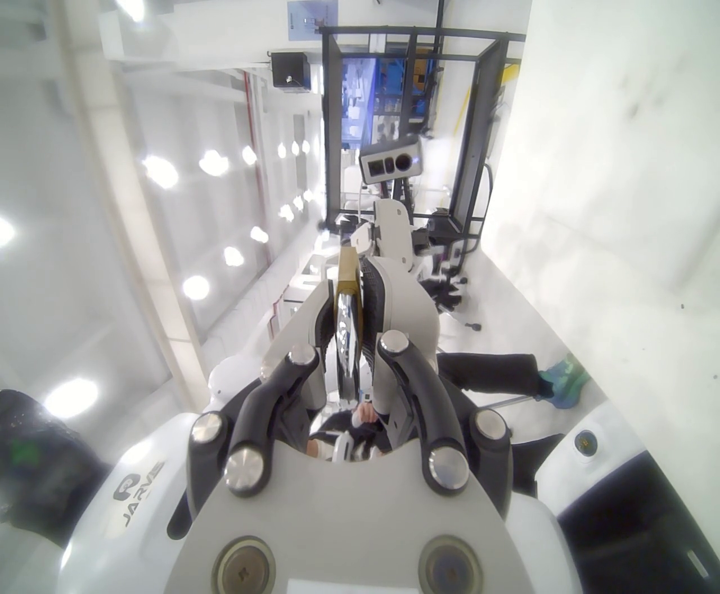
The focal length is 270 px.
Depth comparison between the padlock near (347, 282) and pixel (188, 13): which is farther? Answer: Pixel (188, 13).
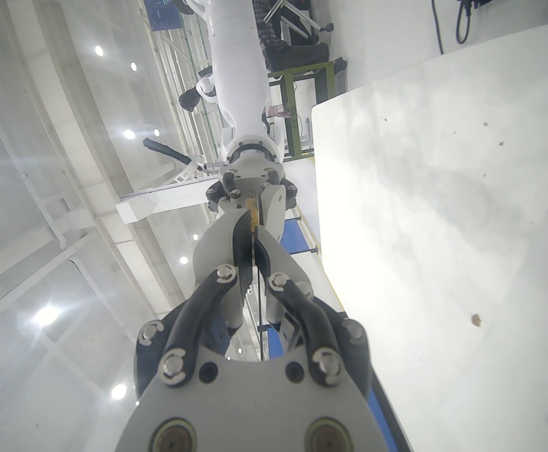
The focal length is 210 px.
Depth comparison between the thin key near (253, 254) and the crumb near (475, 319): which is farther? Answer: The crumb.
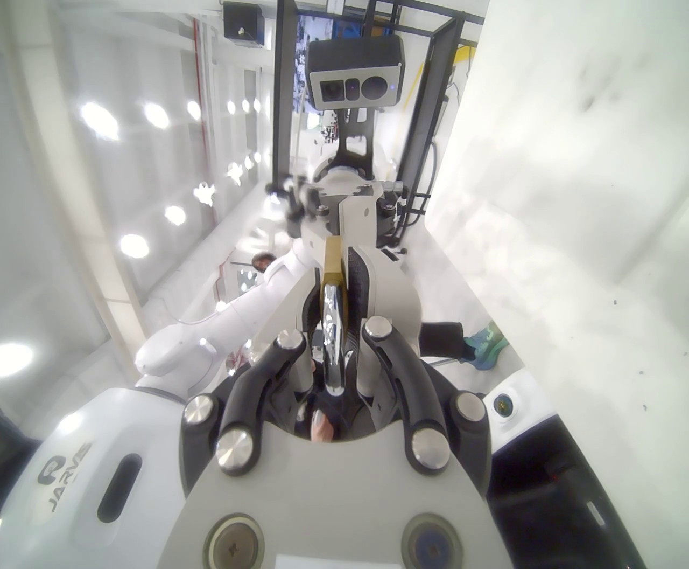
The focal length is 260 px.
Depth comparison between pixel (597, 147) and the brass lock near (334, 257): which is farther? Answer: Pixel (597, 147).
